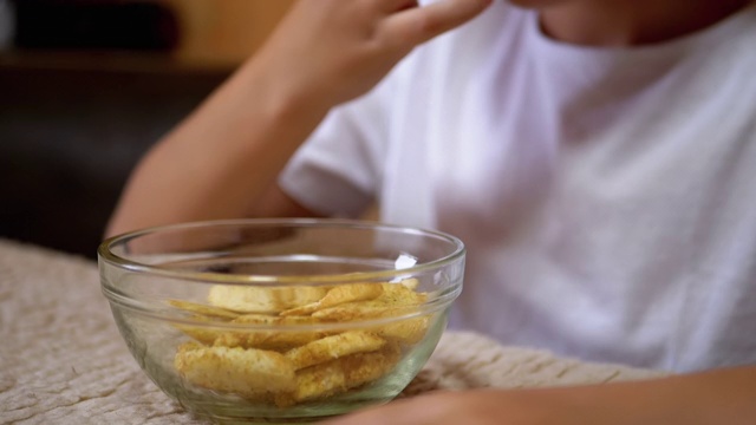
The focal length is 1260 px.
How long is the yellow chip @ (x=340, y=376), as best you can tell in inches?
1.9 inches
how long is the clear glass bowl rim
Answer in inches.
5.6 inches
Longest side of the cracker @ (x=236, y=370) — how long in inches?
1.7 inches
